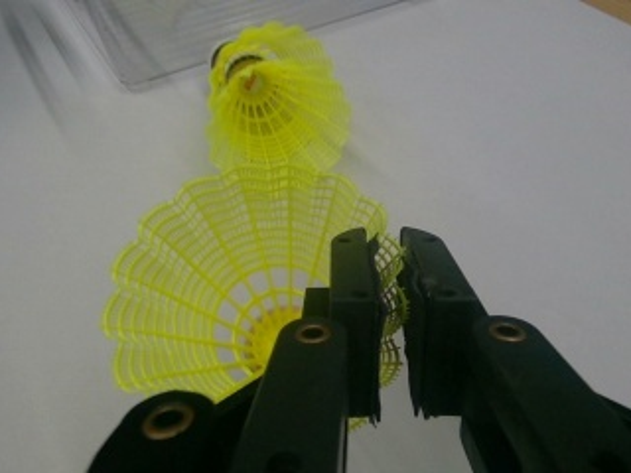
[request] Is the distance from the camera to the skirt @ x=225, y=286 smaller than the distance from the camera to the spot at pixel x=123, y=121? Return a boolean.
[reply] true
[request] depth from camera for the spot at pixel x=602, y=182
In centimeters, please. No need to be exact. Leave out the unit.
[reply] 22
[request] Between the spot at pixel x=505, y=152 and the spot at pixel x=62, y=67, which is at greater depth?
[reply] spot at pixel x=62, y=67
